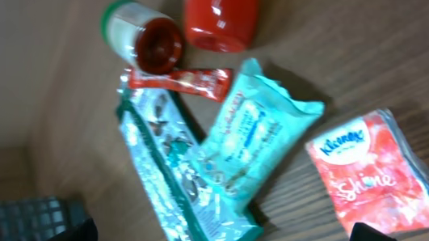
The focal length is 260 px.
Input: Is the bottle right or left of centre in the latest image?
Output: left
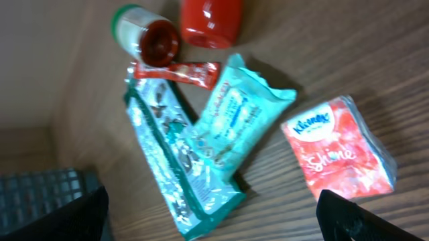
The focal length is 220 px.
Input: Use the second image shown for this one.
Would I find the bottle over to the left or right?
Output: left
